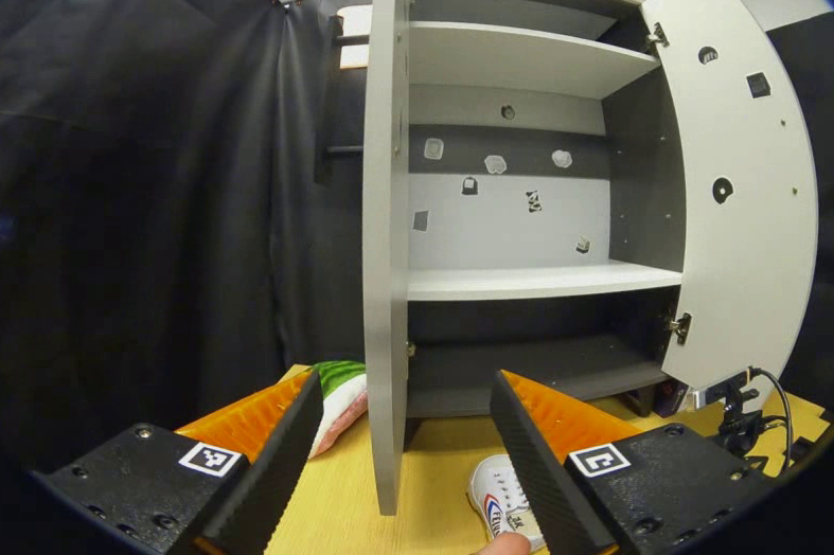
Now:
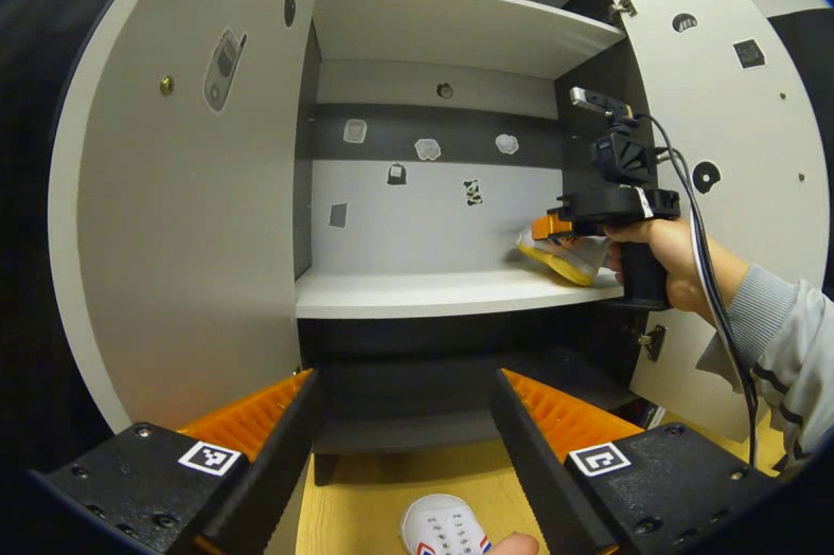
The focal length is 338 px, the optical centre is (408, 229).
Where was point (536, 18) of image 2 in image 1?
[585, 52]
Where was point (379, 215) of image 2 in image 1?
[456, 220]
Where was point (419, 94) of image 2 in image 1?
[486, 116]
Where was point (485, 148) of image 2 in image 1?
[544, 163]
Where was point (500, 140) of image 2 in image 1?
[556, 155]
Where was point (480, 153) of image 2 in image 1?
[540, 166]
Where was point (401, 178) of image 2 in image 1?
[473, 189]
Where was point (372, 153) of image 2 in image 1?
[448, 167]
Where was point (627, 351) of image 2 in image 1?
[661, 336]
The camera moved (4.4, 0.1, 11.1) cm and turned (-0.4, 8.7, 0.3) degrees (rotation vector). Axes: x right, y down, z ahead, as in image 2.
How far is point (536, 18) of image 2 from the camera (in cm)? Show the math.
In image 1: (585, 52)
Lens distortion: too large to triangulate
Estimated depth ≈ 39.3 cm
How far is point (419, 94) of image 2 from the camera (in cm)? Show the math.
In image 1: (486, 116)
Lens distortion: too large to triangulate
Estimated depth ≈ 58.5 cm
